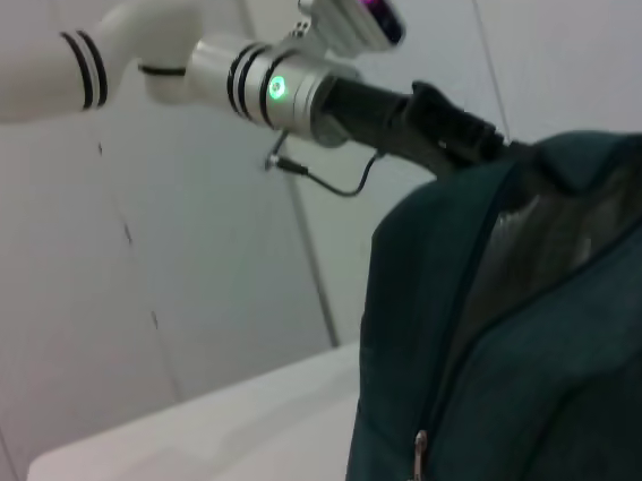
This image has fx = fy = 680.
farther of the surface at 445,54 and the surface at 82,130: The surface at 82,130
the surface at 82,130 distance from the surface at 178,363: 0.5 metres
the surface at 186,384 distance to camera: 1.4 metres
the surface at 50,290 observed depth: 1.3 metres
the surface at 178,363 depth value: 1.4 metres
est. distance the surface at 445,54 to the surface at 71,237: 0.8 metres
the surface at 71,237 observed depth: 1.3 metres
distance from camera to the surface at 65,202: 1.3 metres
